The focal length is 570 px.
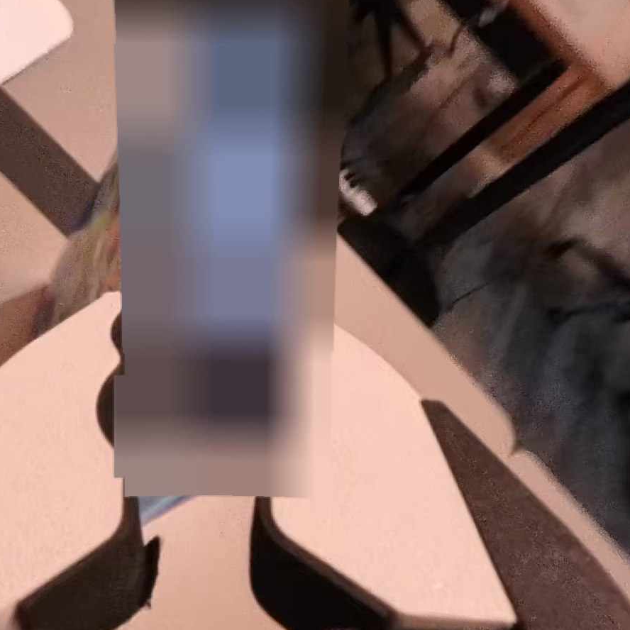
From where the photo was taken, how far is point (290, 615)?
2.87 inches

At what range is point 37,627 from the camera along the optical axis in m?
0.058

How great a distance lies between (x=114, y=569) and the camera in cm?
6.6

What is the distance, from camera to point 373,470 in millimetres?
84

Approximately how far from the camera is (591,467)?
6.397 ft

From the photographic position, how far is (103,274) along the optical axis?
0.191 m

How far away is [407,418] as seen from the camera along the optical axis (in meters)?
0.095

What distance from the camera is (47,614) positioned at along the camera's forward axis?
0.193ft
